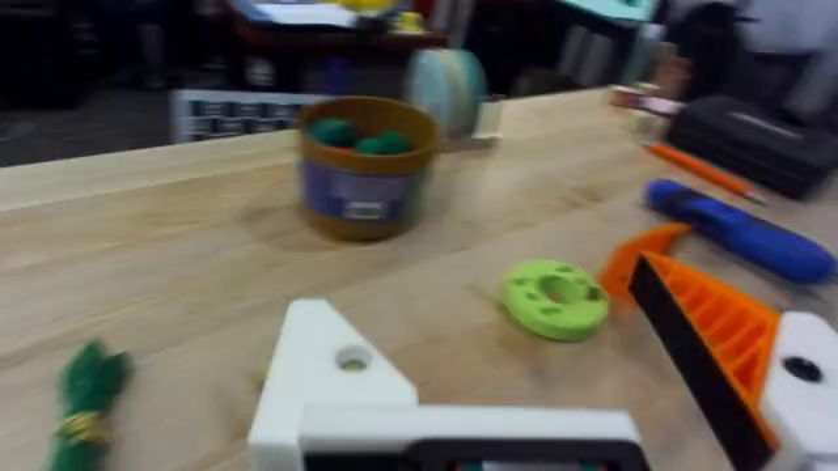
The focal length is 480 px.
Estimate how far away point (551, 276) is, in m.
0.435
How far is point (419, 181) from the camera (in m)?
0.449
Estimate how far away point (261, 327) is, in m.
0.370
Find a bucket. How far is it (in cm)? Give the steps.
Pixel: (362, 189)
Edge pixels: (300, 168), (428, 168)
Span in the image = 428 − 300 = 128 px
Physical span ≈ 11.8 cm
Depth = focal length × physical span / span in the image = 480 × 11.8 / 128 = 44.2 cm
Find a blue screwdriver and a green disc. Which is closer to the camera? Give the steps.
Blue screwdriver: pixel (769, 246), depth ≈ 50.6 cm
Green disc: pixel (554, 296), depth ≈ 43.4 cm
Depths: 43.4 < 50.6
Closer to the camera: green disc
